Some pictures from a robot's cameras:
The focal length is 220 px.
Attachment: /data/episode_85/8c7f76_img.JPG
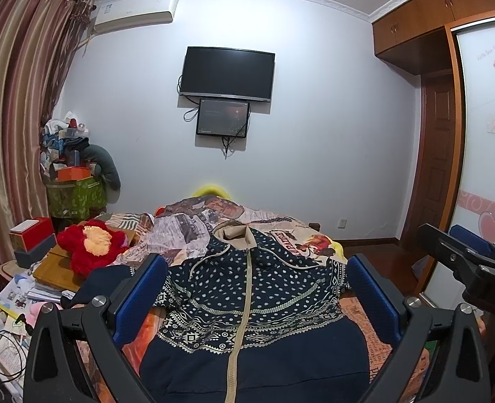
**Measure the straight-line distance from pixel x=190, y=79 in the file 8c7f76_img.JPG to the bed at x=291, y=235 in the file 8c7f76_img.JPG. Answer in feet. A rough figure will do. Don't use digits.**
five feet

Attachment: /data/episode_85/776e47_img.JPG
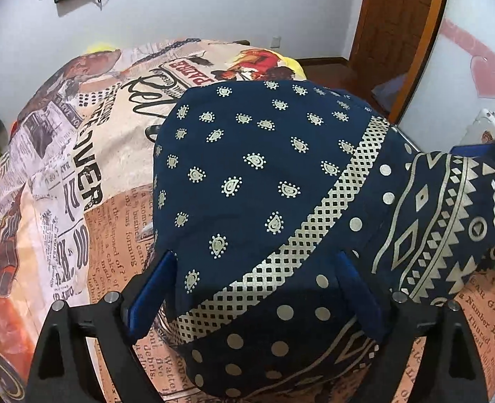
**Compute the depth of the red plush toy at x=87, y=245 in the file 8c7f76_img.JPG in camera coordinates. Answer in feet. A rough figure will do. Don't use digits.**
two feet

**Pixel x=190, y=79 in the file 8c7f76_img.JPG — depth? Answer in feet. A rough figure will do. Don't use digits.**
five feet

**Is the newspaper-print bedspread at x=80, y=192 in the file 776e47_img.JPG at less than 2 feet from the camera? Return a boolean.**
true

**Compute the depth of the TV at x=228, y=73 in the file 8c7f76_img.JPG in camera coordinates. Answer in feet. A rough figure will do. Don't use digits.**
five feet

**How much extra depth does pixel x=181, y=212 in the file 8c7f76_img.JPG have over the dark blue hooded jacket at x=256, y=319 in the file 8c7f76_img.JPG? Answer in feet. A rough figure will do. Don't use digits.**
two feet

